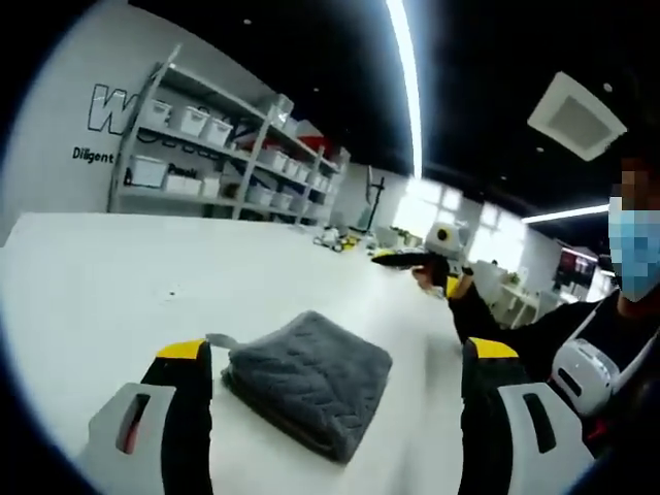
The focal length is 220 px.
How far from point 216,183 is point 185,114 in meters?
1.046

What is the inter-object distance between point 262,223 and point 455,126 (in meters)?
3.294

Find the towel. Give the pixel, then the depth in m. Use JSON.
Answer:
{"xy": [307, 380], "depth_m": 0.193}

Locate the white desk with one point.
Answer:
(124, 268)

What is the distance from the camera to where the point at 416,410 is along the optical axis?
9.18 inches

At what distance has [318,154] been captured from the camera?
3620 mm

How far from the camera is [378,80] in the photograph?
2288 millimetres

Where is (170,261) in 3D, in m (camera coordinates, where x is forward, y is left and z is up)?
(0.417, 0.389, -0.034)

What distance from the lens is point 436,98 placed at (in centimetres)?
226.3

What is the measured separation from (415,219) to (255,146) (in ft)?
14.966

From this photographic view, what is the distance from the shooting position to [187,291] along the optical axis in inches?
13.46

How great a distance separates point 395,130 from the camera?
3595 millimetres

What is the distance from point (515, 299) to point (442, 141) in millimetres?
3633

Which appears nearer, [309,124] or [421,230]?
[309,124]

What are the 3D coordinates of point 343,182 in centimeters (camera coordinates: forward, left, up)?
(576.1, -28.0, 177.0)

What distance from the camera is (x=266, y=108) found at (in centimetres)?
233.7

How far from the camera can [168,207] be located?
6.706ft

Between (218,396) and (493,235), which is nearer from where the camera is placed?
(218,396)
